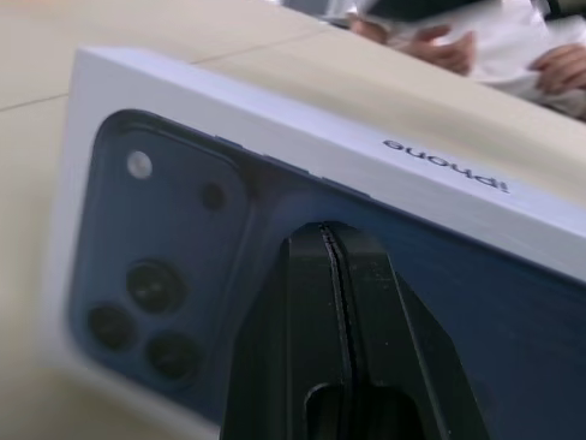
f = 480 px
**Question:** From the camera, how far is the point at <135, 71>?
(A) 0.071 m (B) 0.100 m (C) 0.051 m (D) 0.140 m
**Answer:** (B)

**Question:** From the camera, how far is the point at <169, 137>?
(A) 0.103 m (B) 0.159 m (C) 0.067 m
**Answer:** (A)

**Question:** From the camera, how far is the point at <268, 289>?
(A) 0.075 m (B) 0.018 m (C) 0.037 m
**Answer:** (A)

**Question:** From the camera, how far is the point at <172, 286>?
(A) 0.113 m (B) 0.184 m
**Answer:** (A)

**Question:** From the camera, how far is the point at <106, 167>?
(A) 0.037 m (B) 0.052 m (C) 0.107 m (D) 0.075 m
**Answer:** (C)

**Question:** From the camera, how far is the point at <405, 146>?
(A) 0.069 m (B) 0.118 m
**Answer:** (B)

